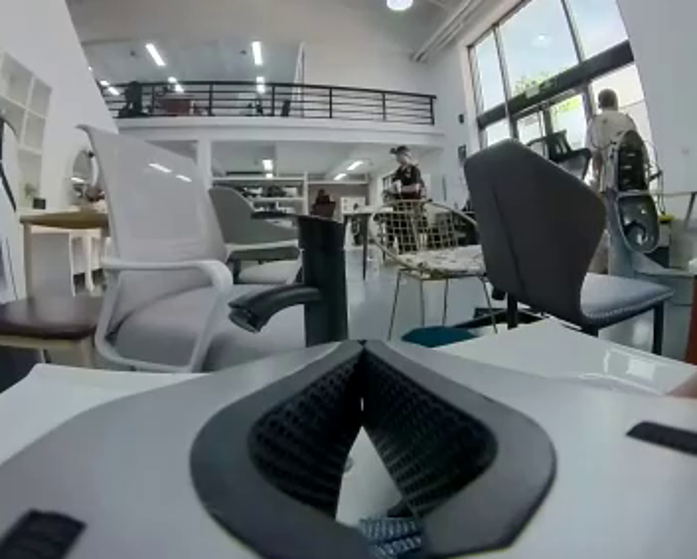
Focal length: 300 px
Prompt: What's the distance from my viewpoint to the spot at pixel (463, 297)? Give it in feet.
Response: Measured from the camera, the spot at pixel (463, 297) is 5.4 ft away.

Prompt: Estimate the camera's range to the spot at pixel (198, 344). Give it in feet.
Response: The camera sees the spot at pixel (198, 344) at a depth of 1.6 ft.

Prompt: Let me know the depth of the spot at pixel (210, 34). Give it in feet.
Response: The spot at pixel (210, 34) sits 13.1 ft from the camera.

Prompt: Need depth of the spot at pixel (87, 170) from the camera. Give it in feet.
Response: The z-distance from the camera to the spot at pixel (87, 170) is 8.4 ft.

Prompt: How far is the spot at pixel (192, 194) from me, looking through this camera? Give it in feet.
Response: The camera is separated from the spot at pixel (192, 194) by 2.8 ft.

